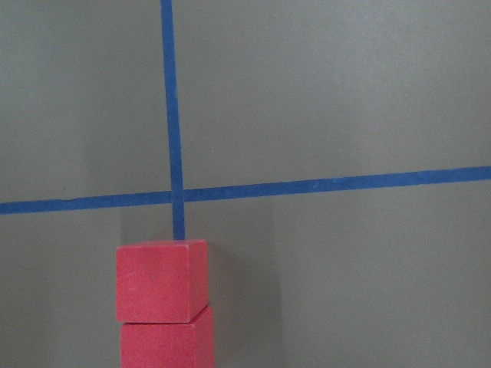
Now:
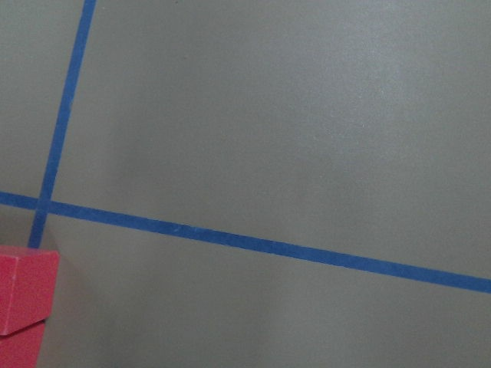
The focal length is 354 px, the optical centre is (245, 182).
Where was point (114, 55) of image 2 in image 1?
[204, 36]
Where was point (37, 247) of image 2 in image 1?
[183, 237]
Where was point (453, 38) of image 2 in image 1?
out of view
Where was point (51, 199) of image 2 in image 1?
[184, 188]
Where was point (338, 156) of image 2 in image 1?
[462, 69]
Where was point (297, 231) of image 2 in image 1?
[441, 156]
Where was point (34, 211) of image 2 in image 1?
[170, 204]
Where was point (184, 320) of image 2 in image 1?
[349, 271]
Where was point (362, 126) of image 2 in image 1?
[479, 32]
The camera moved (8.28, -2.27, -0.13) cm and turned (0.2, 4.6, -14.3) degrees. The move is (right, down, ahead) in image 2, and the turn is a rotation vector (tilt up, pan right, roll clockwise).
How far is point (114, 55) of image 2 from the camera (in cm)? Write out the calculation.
Same point in image 1: (204, 36)
Lens distortion: small
Corrected for the turn = (204, 36) rotated by (-0.2, -4.6, 14.3) degrees = (213, 27)
Parallax in x = 213 - 114 = 99 px
Pixels from centre = 213 - 245 = -32 px
Depth = (focal length · move right - pixels from centre · move ahead) / parallax = (354 · 8.28 - (-32) · (-0.13)) / 99 = (2931.12 - 4.16) / 99 = 2926.96 / 99 = 29.6 cm
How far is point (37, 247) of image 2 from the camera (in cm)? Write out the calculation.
Same point in image 1: (183, 237)
Lens distortion: small
Corrected for the turn = (183, 237) rotated by (-0.2, -4.6, 14.3) degrees = (141, 218)
Parallax in x = 141 - 37 = 104 px
Pixels from centre = 141 - 245 = -104 px
Depth = (focal length · move right - pixels from centre · move ahead) / parallax = (354 · 8.28 - (-104) · (-0.13)) / 104 = (2931.12 - 13.52) / 104 = 2917.6 / 104 = 28.1 cm
